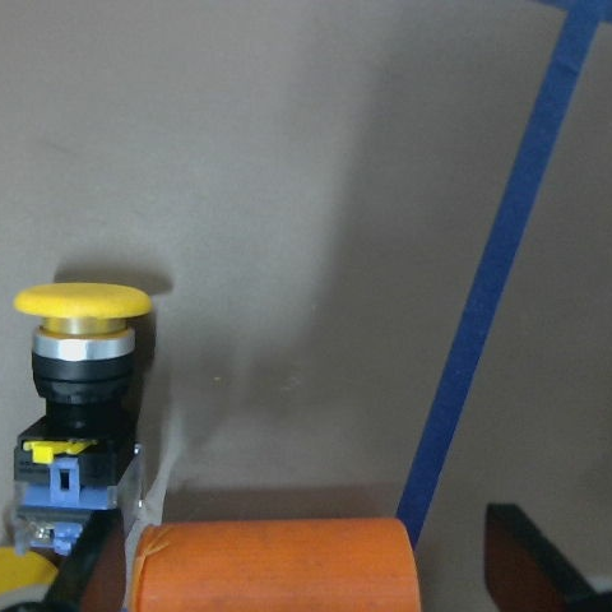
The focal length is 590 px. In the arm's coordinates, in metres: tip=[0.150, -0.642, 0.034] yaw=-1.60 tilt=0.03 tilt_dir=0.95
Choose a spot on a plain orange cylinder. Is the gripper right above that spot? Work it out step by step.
Plain orange cylinder: pixel (333, 564)
Going straight down, the gripper lands at: (293, 465)
Error right in the picture ~ 0.011 m
Error up in the picture ~ -0.018 m
Picture right, in the arm's axes = (cos(yaw), sin(yaw)) = (cos(-1.60), sin(-1.60)) = (-0.029, -1.000)
Picture up, in the arm's axes = (-sin(yaw), cos(yaw)) = (1.000, -0.029)
Move = error right * picture right + error up * picture up = 0.011 * (-0.029, -1.000) + (-0.018) * (1.000, -0.029) = (-0.018, -0.010) m
Goal = tip + move = (0.150, -0.642) + (-0.018, -0.010) = (0.132, -0.652) m
Distance to move = sqrt((-0.018)**2 + (-0.010)**2) = 0.021 m
Lined up (within 0.02 m)? 0.021 >= 0.02, so no
